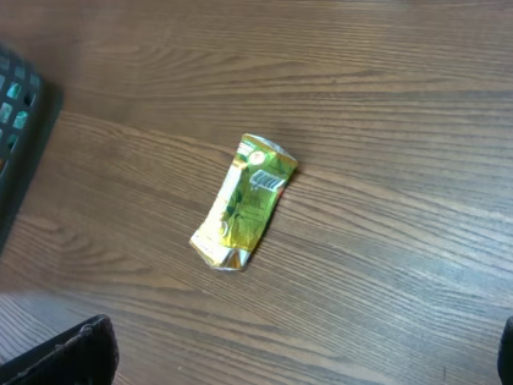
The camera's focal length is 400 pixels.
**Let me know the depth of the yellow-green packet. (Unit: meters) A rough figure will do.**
0.39

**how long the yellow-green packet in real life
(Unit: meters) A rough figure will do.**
0.14

